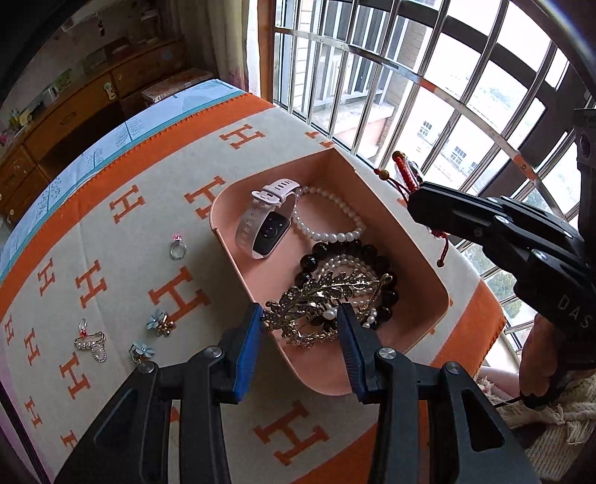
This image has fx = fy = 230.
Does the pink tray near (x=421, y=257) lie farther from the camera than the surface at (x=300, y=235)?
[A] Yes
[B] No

[B]

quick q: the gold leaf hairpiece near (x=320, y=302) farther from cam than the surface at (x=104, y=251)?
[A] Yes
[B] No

[B]

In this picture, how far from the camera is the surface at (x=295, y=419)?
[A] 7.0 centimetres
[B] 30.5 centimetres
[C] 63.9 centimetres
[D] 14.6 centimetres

[D]

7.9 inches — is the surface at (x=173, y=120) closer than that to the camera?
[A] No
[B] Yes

[A]

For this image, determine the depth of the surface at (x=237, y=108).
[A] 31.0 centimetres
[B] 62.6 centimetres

[A]

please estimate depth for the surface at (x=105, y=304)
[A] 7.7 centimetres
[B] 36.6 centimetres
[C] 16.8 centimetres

[C]

